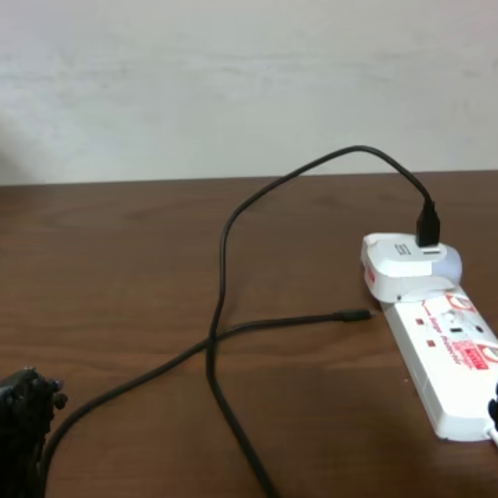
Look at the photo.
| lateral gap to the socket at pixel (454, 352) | 12.6cm to the right. |
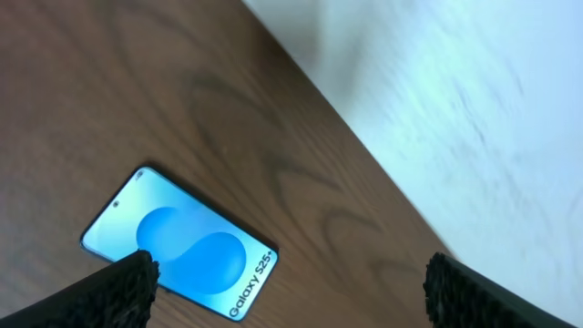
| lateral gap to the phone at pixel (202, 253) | 7.8cm to the left. |
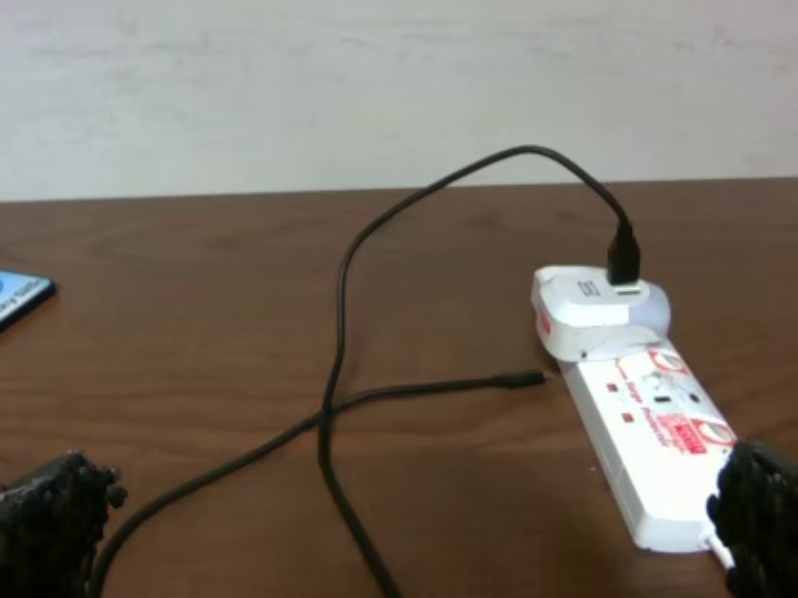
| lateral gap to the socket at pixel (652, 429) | 12.2cm to the right. |
